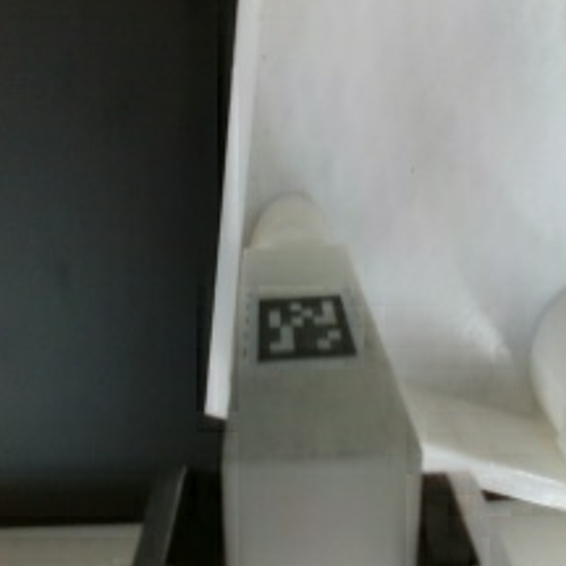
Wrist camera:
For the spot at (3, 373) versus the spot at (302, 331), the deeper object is the spot at (3, 373).
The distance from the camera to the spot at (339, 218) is 0.156 metres.
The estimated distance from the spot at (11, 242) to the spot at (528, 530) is 0.214 metres.
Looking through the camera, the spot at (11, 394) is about 0.168 metres away.
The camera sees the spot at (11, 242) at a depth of 0.156 metres.
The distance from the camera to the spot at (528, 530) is 0.172 metres.
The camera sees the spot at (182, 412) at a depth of 0.172 metres.
